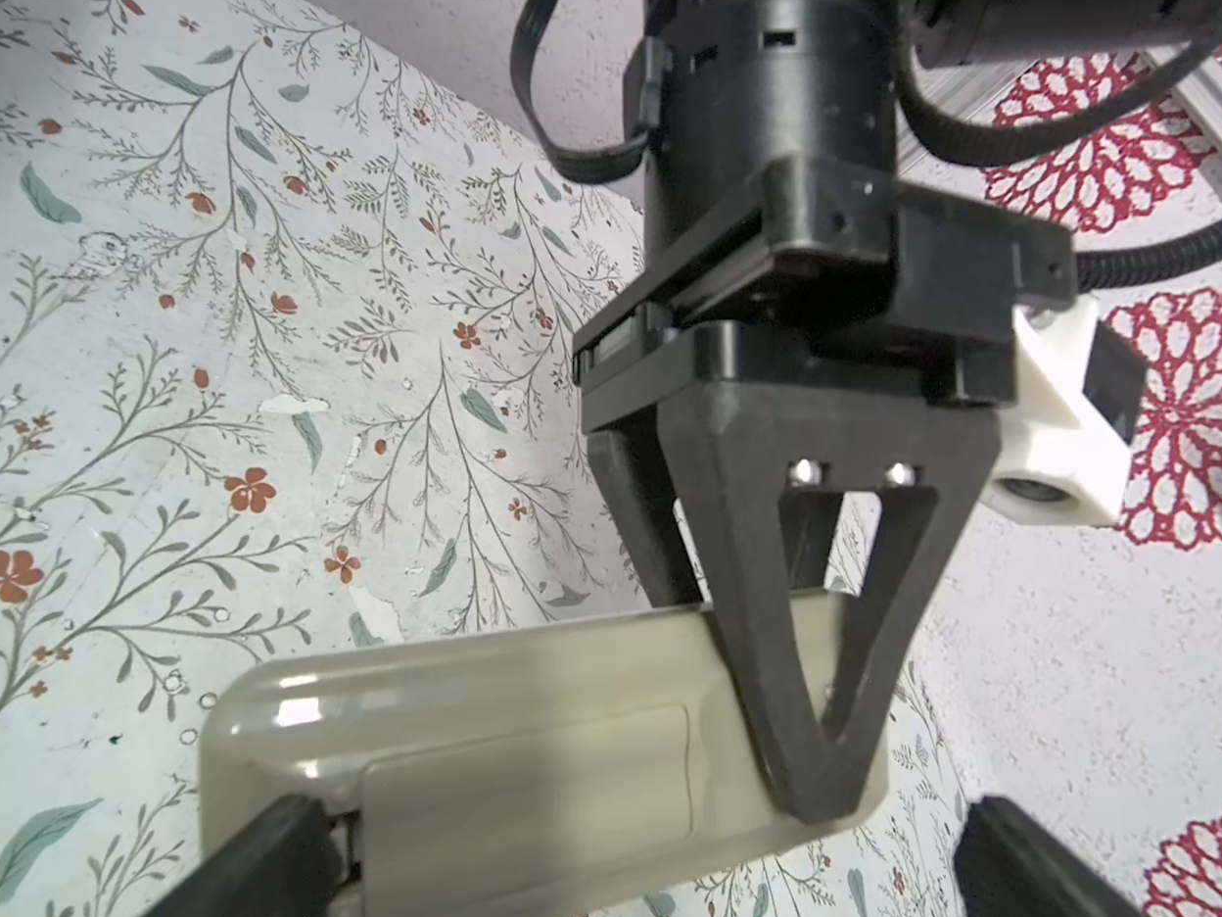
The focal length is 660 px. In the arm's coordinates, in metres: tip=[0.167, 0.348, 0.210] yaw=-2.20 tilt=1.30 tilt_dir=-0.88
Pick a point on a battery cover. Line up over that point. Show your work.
Battery cover: at (529, 795)
Going straight down, the gripper lands at: (542, 868)
Error right in the image ~ -0.006 m
Error up in the image ~ 0.009 m
Image right, in the arm's axes = (cos(yaw), sin(yaw)) = (cos(-2.20), sin(-2.20)) = (-0.589, -0.808)
Image up, in the arm's axes = (-sin(yaw), cos(yaw)) = (0.808, -0.589)
Move = error right * image right + error up * image up = -0.006 * (-0.589, -0.808) + 0.009 * (0.808, -0.589) = (0.011, 0.000) m
New position = tip + move = (0.167, 0.348) + (0.011, 0.000) = (0.178, 0.348) m
Length of the move = sqrt(0.011**2 + 0.000**2) = 0.011 m
Lined up already (within 0.02 m)? 0.011 < 0.02, so yes
